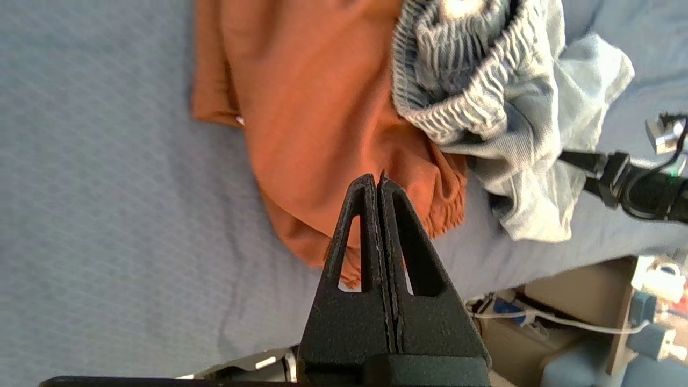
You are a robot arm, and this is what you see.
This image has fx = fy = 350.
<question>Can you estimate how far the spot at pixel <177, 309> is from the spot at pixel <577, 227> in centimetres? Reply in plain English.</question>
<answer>About 63.2 cm, straight-line.</answer>
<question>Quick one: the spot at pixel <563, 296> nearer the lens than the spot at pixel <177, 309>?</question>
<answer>No.</answer>
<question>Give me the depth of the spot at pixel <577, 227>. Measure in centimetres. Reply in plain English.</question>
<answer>60.3 cm from the camera.</answer>
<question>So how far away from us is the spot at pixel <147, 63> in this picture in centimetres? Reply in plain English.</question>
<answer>19.7 cm or so.</answer>
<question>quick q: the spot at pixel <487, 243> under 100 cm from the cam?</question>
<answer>Yes.</answer>
